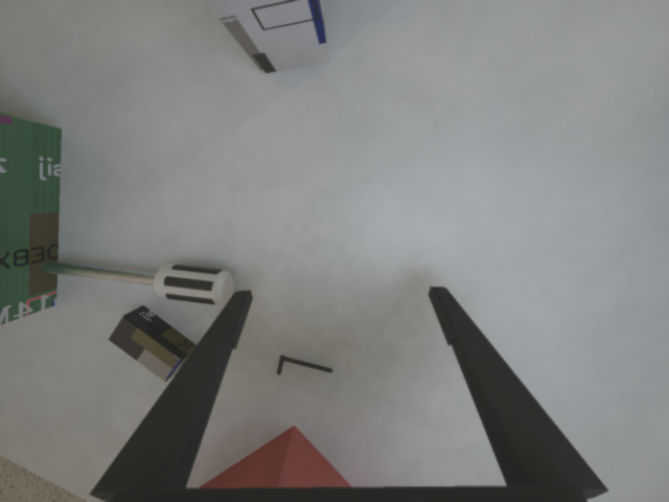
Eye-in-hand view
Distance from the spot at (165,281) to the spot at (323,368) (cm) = 12.1 cm
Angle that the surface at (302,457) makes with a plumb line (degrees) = 0°
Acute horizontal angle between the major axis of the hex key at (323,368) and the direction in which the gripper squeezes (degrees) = 14°
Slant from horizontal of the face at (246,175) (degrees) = 0°
